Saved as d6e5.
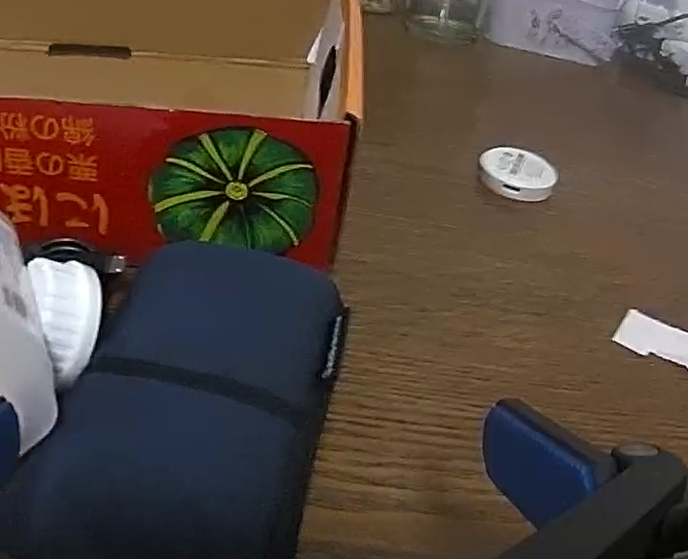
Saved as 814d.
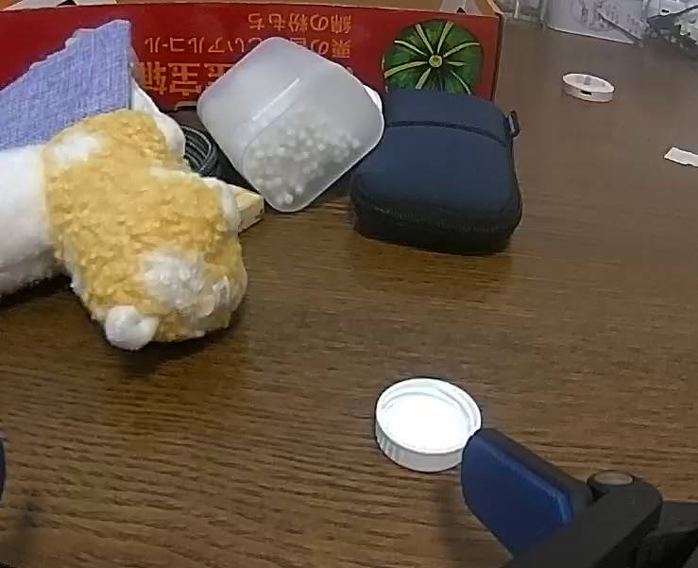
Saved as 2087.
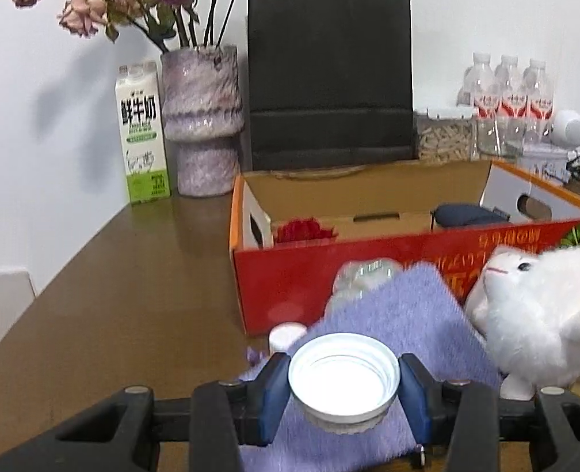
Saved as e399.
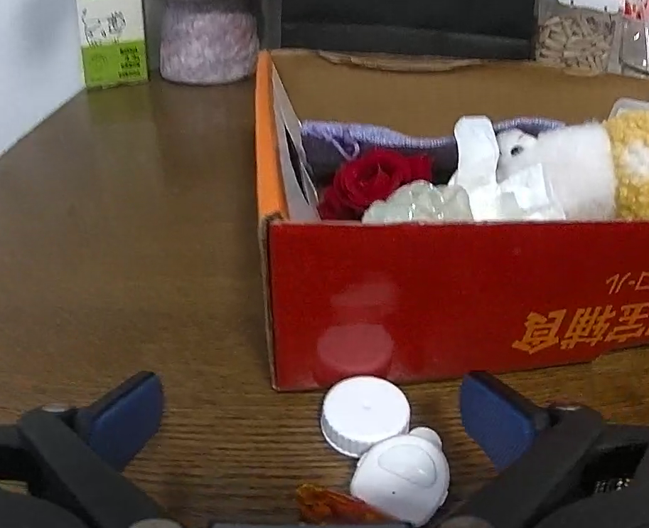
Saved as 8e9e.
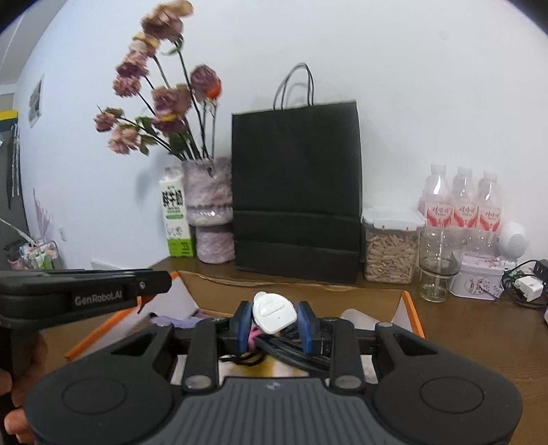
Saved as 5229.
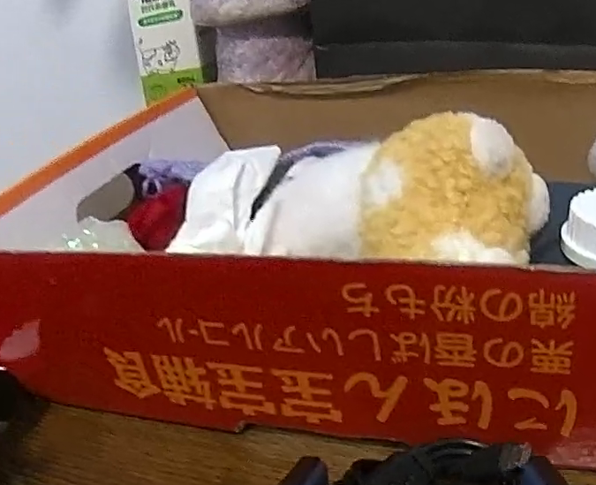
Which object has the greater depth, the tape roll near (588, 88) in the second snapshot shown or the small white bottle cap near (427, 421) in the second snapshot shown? Of the tape roll near (588, 88) in the second snapshot shown and the small white bottle cap near (427, 421) in the second snapshot shown, the more distant from the viewpoint is the tape roll.
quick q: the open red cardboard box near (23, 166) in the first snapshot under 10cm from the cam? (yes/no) No
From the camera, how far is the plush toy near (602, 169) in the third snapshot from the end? The camera sees the plush toy near (602, 169) in the third snapshot from the end at a depth of 22.4cm.
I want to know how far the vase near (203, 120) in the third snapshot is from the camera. The vase near (203, 120) in the third snapshot sits 63.5cm from the camera.
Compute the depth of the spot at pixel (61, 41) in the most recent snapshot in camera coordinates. The spot at pixel (61, 41) in the most recent snapshot sits 86.4cm from the camera.
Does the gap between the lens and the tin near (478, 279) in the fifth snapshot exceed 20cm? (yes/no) Yes
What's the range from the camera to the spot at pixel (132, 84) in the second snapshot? Relative to the camera, the spot at pixel (132, 84) in the second snapshot sits at a depth of 32.5cm.
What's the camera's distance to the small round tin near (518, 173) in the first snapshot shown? The small round tin near (518, 173) in the first snapshot shown has a depth from the camera of 35.4cm.
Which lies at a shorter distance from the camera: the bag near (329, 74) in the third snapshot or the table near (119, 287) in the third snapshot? Of the two, the bag near (329, 74) in the third snapshot and the table near (119, 287) in the third snapshot, the one nearest the camera is the table.
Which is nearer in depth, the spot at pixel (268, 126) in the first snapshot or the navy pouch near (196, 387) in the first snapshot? Weighing the spot at pixel (268, 126) in the first snapshot against the navy pouch near (196, 387) in the first snapshot for camera distance, the nearer is the navy pouch near (196, 387) in the first snapshot.
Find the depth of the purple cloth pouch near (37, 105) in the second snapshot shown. The depth of the purple cloth pouch near (37, 105) in the second snapshot shown is 30.8cm.
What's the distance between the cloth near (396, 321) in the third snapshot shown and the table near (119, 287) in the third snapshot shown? distance from the cloth near (396, 321) in the third snapshot shown to the table near (119, 287) in the third snapshot shown is roughly 29.8cm
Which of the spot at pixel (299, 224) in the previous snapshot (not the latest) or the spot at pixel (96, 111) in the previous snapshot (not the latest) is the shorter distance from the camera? Of the spot at pixel (299, 224) in the previous snapshot (not the latest) and the spot at pixel (96, 111) in the previous snapshot (not the latest), the one in front from the camera's view is the spot at pixel (299, 224) in the previous snapshot (not the latest).
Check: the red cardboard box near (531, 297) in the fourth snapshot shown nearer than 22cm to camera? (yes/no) Yes
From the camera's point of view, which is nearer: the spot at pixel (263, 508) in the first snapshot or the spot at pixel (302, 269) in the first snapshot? Looking at the spot at pixel (263, 508) in the first snapshot and the spot at pixel (302, 269) in the first snapshot, the camera sits closer to the spot at pixel (263, 508) in the first snapshot.
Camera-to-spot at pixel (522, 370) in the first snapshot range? From where the picture was taken, the spot at pixel (522, 370) in the first snapshot is about 25.3cm away.
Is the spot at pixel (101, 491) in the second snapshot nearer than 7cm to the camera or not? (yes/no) No
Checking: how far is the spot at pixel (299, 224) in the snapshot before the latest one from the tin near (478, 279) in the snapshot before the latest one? From the spot at pixel (299, 224) in the snapshot before the latest one to the tin near (478, 279) in the snapshot before the latest one it is 35.1cm.
